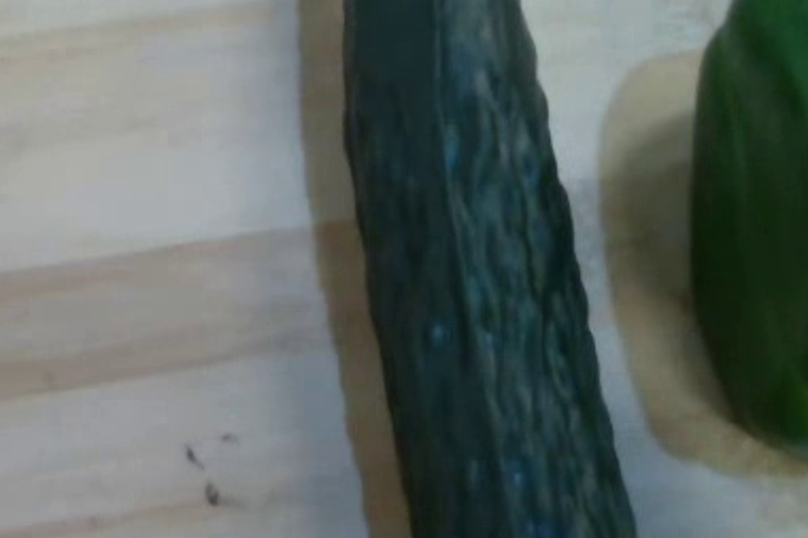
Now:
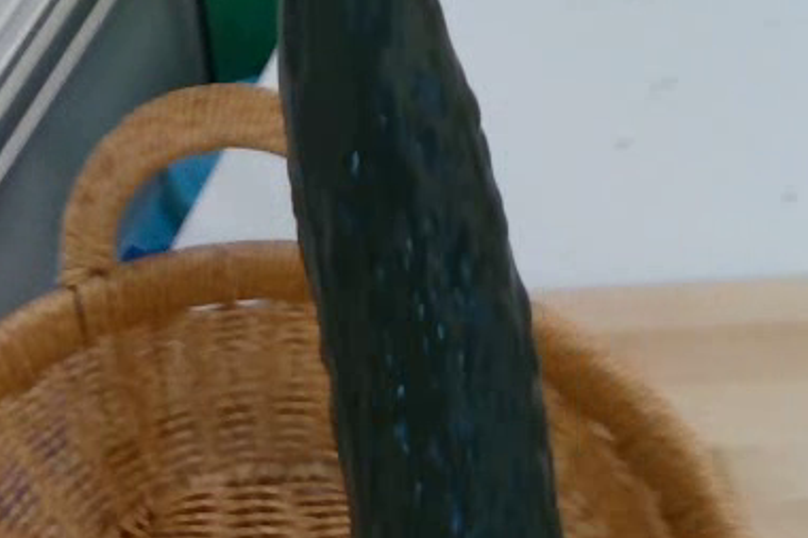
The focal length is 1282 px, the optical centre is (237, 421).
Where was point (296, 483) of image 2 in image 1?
out of view
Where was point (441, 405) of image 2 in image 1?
out of view
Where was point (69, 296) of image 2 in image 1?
out of view
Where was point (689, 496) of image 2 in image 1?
out of view
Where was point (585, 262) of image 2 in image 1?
out of view
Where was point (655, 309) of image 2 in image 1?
out of view
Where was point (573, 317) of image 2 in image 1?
out of view
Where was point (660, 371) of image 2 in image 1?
out of view
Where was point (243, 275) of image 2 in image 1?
out of view
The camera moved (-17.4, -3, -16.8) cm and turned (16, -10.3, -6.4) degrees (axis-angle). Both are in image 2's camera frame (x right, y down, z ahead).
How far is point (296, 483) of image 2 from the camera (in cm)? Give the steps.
Match in image 1: out of view, so can't triangulate
Estimated depth ≈ 44.7 cm
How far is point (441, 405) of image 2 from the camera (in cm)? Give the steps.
Match in image 1: out of view, so can't triangulate
Estimated depth ≈ 15.9 cm
